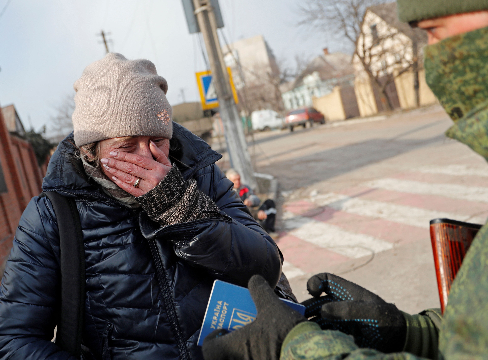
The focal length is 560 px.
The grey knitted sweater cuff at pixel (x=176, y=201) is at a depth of 1082mm.
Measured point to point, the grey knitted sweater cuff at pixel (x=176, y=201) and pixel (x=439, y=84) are 521mm apart.
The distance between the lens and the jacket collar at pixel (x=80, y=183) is 1122mm.
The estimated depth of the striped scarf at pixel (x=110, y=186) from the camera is 1150mm.
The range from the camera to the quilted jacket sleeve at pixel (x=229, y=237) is 1099mm.
